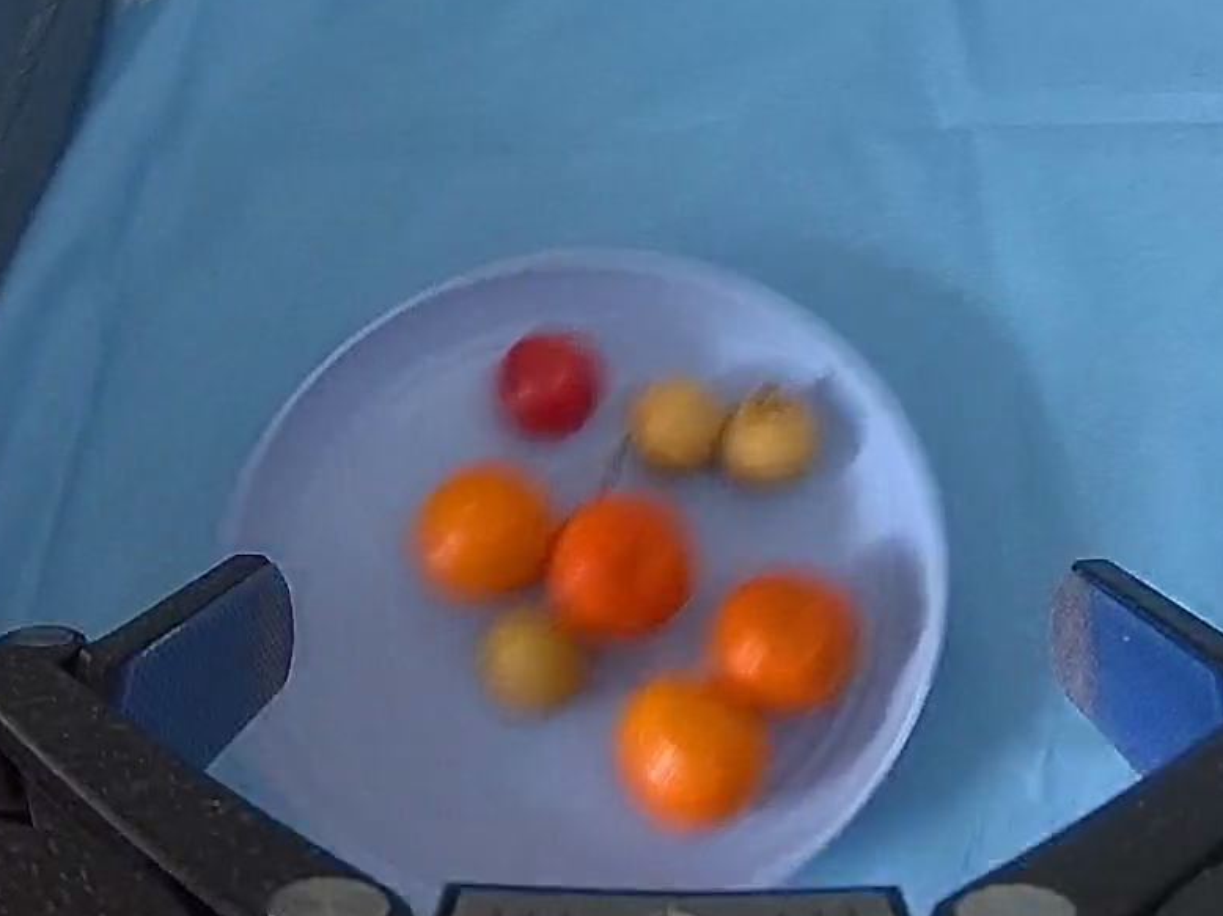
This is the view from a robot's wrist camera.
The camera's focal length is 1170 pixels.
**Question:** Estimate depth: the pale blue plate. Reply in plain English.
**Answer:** The pale blue plate sits 283 mm from the camera.

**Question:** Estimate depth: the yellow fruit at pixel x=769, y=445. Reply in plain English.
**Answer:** The yellow fruit at pixel x=769, y=445 sits 313 mm from the camera.

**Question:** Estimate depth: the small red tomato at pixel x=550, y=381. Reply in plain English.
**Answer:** The small red tomato at pixel x=550, y=381 sits 327 mm from the camera.

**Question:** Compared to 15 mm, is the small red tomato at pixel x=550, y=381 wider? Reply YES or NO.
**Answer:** YES

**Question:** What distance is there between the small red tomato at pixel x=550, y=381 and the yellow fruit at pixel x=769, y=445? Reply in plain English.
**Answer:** The distance from the small red tomato at pixel x=550, y=381 to the yellow fruit at pixel x=769, y=445 is 64 mm.

